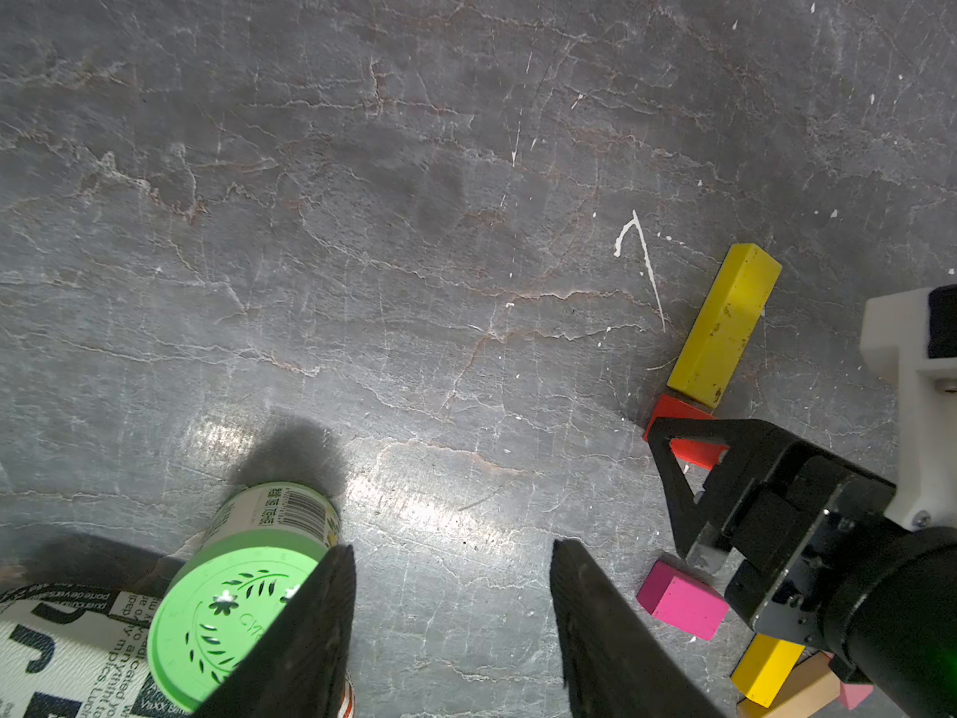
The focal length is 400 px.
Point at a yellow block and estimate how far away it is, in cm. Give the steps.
Pixel: (749, 273)
Edges: (690, 397), (760, 248)
Size in the image = √((760 − 690)² + (397 − 248)²) = 165 px
Physical size ≈ 8.9 cm
Depth = focal length × physical size ÷ size in the image = 400 × 8.9 ÷ 165 = 21.6 cm
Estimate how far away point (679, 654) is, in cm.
28.5
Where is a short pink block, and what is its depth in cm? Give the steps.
Pixel: (677, 599)
Edges: (671, 624), (695, 579)
Size in the image = √((695 − 671)² + (624 − 579)²) = 51 px
Physical size ≈ 3.2 cm
Depth = focal length × physical size ÷ size in the image = 400 × 3.2 ÷ 51 = 25.1 cm
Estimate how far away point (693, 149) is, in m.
0.224
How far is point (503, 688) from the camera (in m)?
0.246
